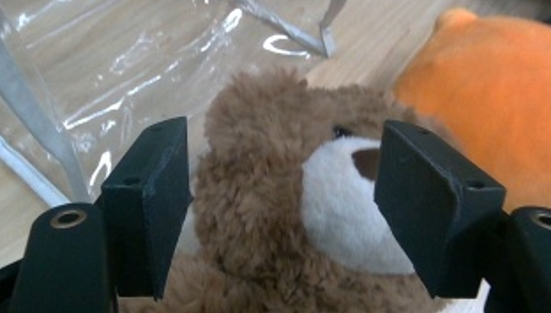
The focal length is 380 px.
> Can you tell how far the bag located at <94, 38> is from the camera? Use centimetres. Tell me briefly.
The depth is 32.7 cm.
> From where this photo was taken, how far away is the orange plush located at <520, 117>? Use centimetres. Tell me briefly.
Estimated at 20.2 cm.
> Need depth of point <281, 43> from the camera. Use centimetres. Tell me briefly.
Roughly 34.6 cm.
